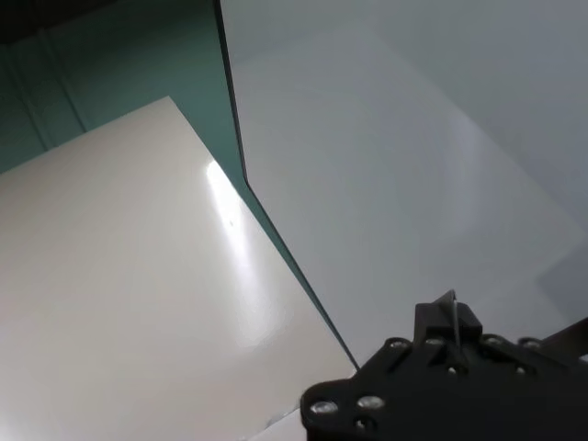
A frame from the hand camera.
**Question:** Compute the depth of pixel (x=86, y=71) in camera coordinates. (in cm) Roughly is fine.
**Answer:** 186

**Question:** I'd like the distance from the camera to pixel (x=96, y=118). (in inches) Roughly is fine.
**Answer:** 70

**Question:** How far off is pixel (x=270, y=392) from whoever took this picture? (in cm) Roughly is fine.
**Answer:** 120

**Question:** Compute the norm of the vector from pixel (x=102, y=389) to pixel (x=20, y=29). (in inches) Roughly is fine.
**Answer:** 51

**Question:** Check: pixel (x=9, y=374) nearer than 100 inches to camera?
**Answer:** Yes.

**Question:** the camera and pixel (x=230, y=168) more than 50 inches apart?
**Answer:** Yes.

